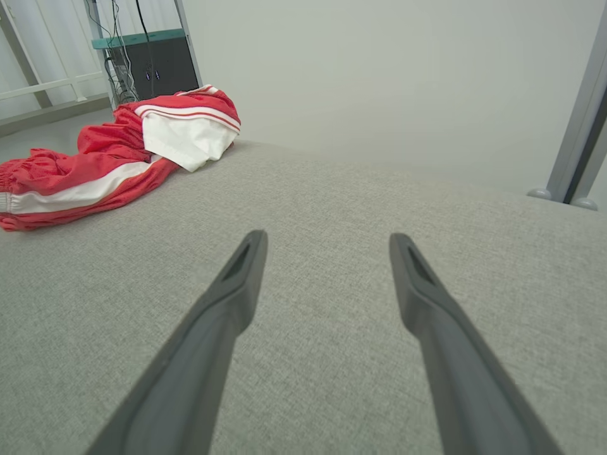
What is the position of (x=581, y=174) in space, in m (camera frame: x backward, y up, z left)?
(-0.474, 0.091, -0.473)

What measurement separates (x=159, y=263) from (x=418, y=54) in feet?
1.841

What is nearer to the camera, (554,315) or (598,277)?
(554,315)

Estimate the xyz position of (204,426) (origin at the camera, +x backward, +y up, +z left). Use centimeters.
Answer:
(-6.3, -4.0, 2.0)

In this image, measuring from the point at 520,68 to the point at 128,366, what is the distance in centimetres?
62.4

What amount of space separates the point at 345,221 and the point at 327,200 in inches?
1.71

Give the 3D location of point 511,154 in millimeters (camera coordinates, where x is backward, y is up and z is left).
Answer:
(-522, 133, -377)

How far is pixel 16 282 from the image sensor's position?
27.1 centimetres

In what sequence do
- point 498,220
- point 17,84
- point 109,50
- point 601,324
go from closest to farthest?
point 601,324, point 498,220, point 109,50, point 17,84

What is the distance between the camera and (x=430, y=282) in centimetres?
8.2

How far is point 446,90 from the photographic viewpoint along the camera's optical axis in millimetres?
546

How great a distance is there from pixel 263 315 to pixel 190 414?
0.141 metres

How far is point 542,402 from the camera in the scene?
131 mm

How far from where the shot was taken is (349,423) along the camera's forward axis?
13.9cm

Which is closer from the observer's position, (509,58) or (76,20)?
(509,58)

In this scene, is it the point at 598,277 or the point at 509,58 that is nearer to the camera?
the point at 598,277

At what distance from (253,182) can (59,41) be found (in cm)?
310.4

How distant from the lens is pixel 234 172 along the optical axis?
0.403 metres

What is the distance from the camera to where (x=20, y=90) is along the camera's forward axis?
2.352 meters

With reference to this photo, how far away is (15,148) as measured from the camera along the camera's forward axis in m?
2.278

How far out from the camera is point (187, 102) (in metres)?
0.456

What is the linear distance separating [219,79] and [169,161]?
2.133ft

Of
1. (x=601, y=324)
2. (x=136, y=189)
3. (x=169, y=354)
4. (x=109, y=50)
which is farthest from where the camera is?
(x=109, y=50)
